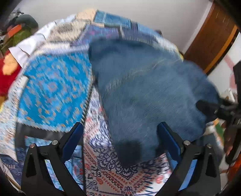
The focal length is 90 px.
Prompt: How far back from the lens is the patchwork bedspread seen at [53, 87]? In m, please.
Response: 0.218

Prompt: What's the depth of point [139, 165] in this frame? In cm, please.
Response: 13.1

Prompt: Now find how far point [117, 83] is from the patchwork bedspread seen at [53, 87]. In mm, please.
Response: 204

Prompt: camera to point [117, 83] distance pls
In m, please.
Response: 0.151

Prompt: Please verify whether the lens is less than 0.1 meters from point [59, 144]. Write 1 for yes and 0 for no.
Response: 1

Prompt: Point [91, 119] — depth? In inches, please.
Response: 7.6

